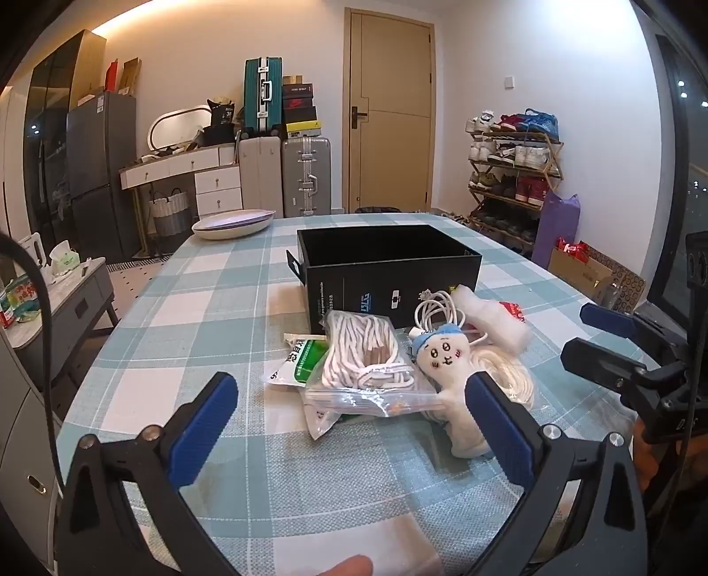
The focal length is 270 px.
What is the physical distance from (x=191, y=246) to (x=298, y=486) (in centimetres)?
52.4

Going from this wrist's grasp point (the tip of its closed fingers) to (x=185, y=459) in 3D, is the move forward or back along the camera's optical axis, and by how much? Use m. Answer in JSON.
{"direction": "back", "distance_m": 0.072}

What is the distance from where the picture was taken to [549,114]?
0.976 meters

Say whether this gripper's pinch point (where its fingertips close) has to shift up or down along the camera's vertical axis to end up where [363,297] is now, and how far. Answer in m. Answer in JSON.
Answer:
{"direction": "up", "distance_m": 0.032}

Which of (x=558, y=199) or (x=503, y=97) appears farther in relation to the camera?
(x=503, y=97)

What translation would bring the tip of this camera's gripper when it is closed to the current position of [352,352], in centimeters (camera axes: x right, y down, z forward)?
(0.0, 0.2, 3.9)

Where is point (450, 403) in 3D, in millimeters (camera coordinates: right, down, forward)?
(57, 64, 144)

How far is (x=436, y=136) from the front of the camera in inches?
89.43

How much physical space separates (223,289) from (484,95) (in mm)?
2327

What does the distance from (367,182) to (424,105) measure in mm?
1006

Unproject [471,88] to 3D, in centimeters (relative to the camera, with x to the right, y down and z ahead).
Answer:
(100.9, -174.0, 164.1)

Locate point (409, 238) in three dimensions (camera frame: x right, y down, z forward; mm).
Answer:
(76, -74, 351)

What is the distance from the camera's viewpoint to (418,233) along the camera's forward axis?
0.351m

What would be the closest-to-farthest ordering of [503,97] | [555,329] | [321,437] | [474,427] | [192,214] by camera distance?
[474,427] < [321,437] < [555,329] < [503,97] < [192,214]

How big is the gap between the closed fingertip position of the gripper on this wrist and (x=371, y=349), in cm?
4.8

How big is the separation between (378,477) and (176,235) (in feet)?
7.040

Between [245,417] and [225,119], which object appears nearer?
[245,417]

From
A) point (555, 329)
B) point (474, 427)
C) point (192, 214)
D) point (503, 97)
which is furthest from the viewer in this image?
point (192, 214)

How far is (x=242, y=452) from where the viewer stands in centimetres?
14.3

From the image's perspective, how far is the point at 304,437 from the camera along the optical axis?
0.159 m

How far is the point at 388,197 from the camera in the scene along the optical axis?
8.299 ft

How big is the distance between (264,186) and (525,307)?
1851 millimetres

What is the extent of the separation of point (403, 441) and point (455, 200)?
2.521 metres

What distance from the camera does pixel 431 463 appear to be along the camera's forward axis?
0.141 m

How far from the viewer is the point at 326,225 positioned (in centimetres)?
60.9

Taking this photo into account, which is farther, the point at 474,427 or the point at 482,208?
the point at 482,208

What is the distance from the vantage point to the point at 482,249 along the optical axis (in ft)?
1.642
